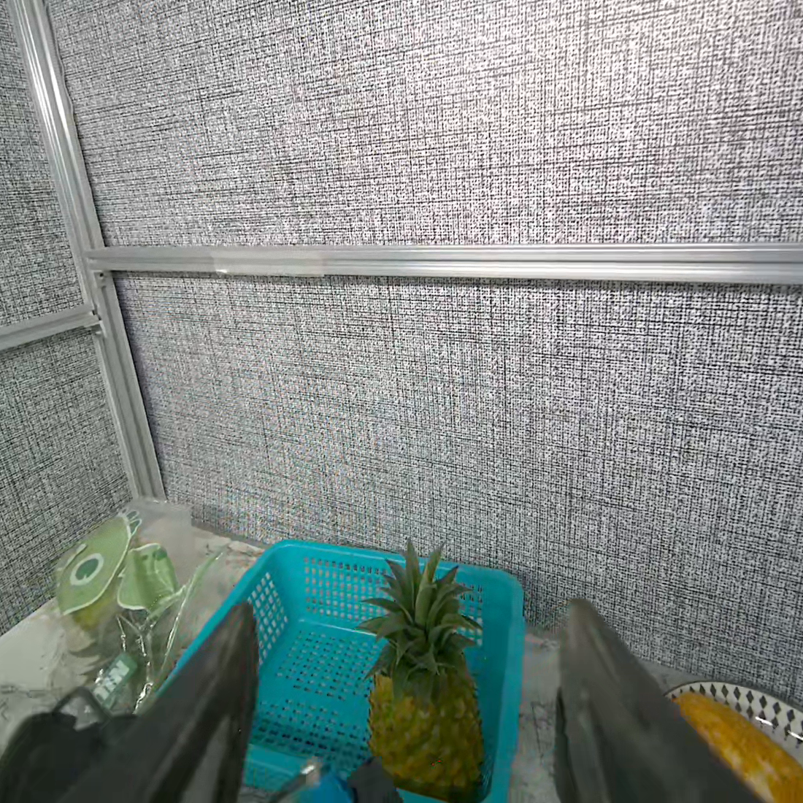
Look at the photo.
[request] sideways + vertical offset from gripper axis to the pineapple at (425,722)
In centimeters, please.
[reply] 1.1 cm right, 37.1 cm down
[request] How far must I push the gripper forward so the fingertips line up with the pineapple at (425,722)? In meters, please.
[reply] 0.185 m
